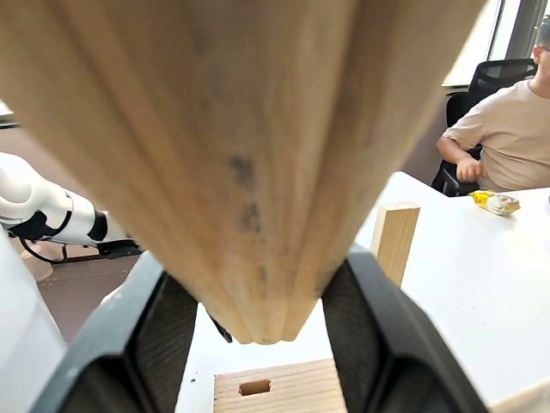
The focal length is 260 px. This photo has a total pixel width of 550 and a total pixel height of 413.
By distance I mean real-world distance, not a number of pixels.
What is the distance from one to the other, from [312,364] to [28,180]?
15.54 inches

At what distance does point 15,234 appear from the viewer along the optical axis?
0.982 ft

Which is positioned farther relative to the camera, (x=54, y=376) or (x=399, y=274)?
(x=399, y=274)

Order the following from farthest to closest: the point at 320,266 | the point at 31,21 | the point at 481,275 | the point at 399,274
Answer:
the point at 481,275, the point at 399,274, the point at 320,266, the point at 31,21

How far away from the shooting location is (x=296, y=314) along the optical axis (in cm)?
8.8

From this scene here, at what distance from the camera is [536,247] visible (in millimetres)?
536

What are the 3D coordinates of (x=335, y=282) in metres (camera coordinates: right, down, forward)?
(0.019, 0.018, 0.075)

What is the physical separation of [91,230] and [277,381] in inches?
12.12

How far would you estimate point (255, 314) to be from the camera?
0.264 ft

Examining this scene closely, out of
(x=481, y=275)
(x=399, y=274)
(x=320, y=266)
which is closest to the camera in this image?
(x=320, y=266)

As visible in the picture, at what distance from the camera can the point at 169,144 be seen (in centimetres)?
4.0

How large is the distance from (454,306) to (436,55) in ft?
1.669

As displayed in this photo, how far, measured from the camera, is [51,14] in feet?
0.098

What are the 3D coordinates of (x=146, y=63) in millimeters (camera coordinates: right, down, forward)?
(-16, -20, 33)

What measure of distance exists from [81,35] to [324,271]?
0.064 meters

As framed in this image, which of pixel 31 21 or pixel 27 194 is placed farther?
pixel 27 194

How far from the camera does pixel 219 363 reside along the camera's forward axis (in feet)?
1.211

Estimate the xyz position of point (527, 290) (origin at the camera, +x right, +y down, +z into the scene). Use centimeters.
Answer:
(44.0, 11.9, 44.2)

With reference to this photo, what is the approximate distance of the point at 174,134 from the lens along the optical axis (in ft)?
0.128

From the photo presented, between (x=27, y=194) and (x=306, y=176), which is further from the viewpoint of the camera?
(x=27, y=194)

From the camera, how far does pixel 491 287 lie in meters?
0.456

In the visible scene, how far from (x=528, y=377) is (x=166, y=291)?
474mm
